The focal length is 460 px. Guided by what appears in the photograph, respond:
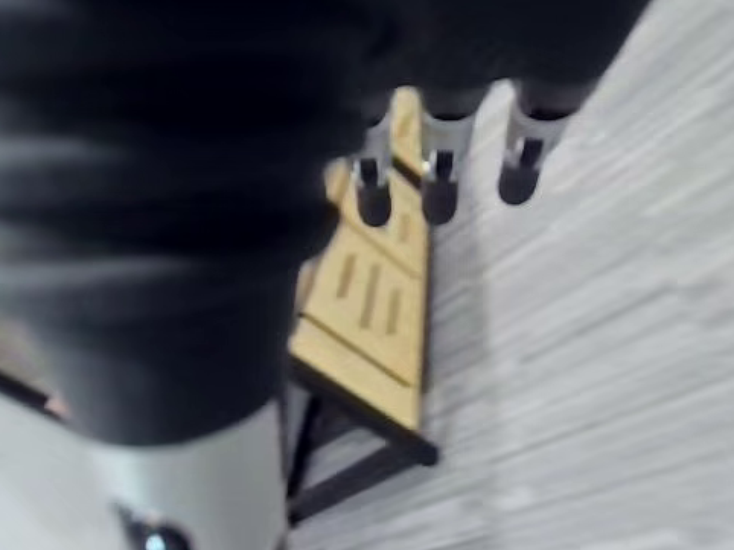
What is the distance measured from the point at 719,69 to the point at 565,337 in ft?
1.745

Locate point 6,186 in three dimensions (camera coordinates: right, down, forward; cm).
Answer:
(-3.8, -0.9, 4.9)

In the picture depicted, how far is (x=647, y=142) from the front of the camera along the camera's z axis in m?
0.813

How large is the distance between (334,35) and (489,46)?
3.0cm

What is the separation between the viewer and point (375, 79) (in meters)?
0.067

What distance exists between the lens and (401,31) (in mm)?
61

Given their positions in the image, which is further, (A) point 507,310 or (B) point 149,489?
(A) point 507,310

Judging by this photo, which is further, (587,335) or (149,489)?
(587,335)

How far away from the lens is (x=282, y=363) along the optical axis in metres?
0.078

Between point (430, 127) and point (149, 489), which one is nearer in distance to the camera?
point (149, 489)

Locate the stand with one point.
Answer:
[370, 303]

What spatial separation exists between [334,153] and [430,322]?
983mm

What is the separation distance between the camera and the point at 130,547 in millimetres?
78

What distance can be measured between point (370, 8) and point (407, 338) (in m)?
0.932

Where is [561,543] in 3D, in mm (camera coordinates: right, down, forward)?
(263, 363, 617)

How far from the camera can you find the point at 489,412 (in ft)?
2.639

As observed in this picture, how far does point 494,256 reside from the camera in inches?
37.85

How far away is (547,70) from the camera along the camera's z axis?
3.12 inches
